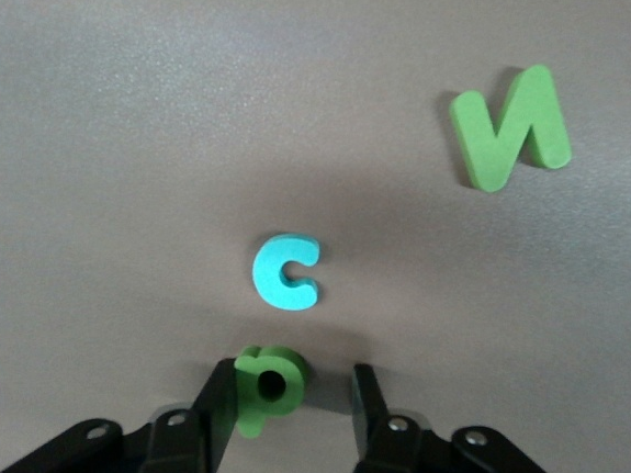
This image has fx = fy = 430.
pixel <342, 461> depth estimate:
162 mm
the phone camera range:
not in this picture
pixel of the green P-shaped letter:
<269, 383>
